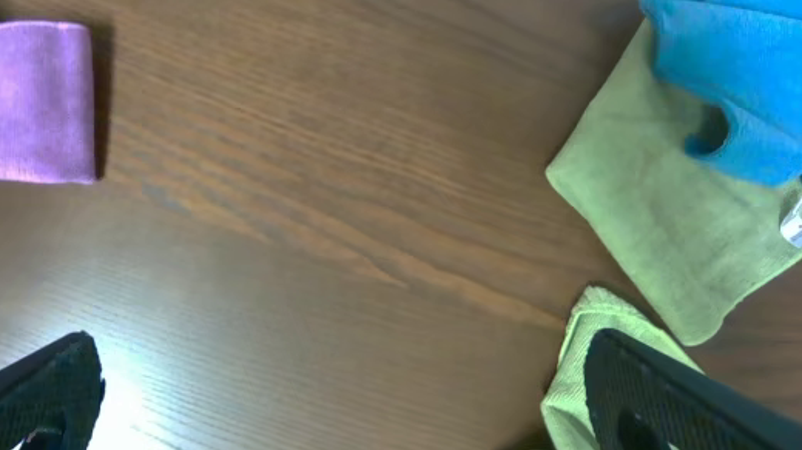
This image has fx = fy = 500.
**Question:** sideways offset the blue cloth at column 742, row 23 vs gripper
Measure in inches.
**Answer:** right: 11.9

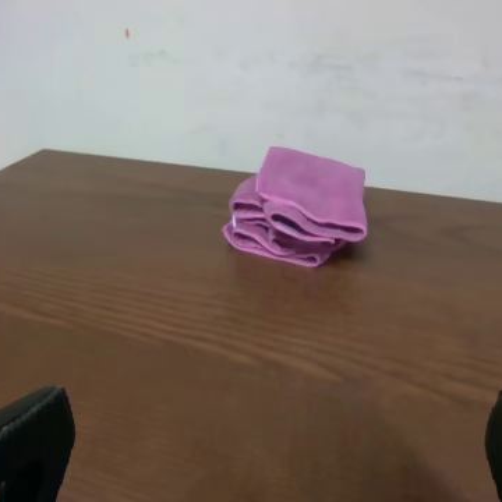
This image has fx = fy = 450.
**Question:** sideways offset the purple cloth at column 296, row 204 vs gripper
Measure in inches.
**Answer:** right: 0.7

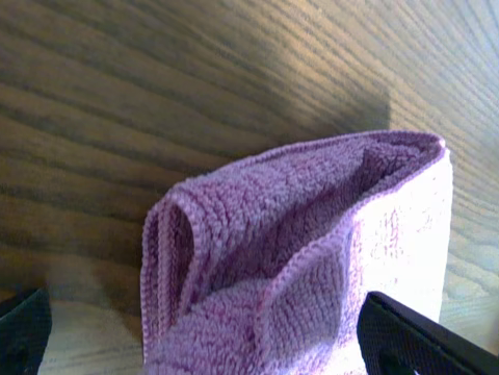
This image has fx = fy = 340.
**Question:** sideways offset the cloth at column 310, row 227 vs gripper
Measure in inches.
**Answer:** right: 1.5

